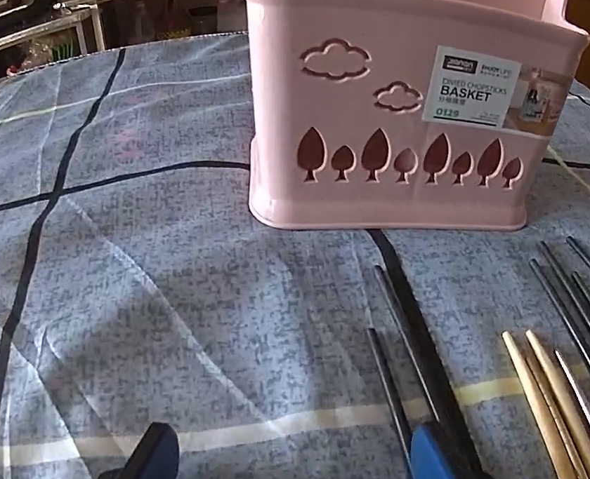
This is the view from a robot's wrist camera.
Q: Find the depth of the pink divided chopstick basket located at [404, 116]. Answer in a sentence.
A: It's 16.9 centimetres away.
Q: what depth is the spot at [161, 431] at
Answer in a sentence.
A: The depth is 10.0 centimetres.
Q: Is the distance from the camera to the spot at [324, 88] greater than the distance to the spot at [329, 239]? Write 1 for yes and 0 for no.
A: 0
